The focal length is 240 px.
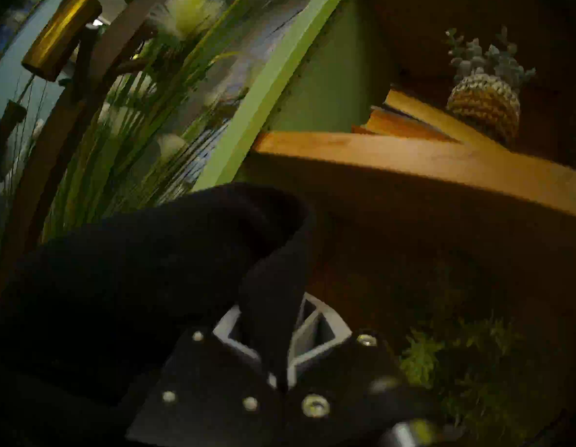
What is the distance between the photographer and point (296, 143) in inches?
9.61

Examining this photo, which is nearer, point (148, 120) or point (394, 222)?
point (394, 222)

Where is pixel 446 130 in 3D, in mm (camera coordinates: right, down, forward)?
(156, -92, 215)

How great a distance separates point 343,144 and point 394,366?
0.177 metres

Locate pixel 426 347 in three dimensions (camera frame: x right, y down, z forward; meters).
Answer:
(0.115, 0.102, 0.180)

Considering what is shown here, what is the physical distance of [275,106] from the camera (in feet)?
1.066

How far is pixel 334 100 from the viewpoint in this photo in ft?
1.291

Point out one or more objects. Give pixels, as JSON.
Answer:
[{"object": "jacket", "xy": [142, 272]}]

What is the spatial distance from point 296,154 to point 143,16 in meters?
0.467

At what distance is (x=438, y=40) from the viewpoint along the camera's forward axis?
378 mm

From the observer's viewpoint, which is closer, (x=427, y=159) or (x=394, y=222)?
(x=427, y=159)

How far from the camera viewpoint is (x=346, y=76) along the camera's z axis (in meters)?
0.395

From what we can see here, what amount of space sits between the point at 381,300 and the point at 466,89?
0.322m

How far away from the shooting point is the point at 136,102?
0.477 m

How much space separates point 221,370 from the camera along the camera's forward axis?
0.205 feet

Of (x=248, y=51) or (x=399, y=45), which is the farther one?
(x=248, y=51)

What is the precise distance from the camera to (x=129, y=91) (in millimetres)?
469

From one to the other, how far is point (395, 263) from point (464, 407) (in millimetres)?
245
